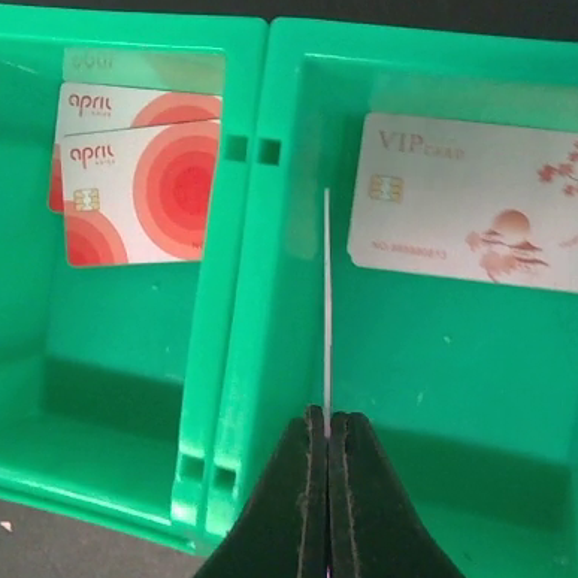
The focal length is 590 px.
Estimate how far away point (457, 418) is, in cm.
22.2
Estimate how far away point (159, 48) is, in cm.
16.5
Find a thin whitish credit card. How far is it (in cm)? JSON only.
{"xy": [459, 200], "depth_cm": 21.4}
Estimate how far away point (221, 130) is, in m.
0.157
